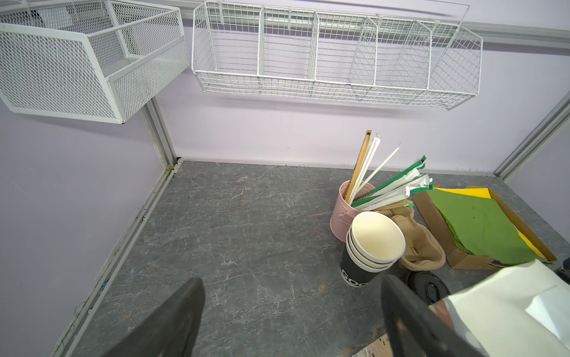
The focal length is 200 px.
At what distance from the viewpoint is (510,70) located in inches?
21.15

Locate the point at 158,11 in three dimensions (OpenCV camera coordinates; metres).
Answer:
(-0.258, -0.305, 0.397)

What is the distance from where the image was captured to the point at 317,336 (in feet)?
1.168

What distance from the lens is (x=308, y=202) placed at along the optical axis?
22.38 inches

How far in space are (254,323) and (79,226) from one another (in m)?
0.385

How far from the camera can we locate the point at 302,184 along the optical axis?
61.8 centimetres

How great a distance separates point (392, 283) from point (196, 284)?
86 millimetres

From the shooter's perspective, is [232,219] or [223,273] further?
[232,219]

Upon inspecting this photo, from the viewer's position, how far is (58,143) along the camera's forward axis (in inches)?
13.94

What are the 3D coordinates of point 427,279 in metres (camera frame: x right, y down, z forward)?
(0.274, 0.191, 0.395)

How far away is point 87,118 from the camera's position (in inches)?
10.69

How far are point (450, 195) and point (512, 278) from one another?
18.62 inches

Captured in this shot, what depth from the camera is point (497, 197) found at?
55.7 cm

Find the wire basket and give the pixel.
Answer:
(315, 46)

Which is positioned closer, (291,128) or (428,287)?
(428,287)

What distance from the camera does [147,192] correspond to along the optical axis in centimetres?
59.0

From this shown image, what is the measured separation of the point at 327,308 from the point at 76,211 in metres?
0.516

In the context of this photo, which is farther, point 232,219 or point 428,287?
point 232,219
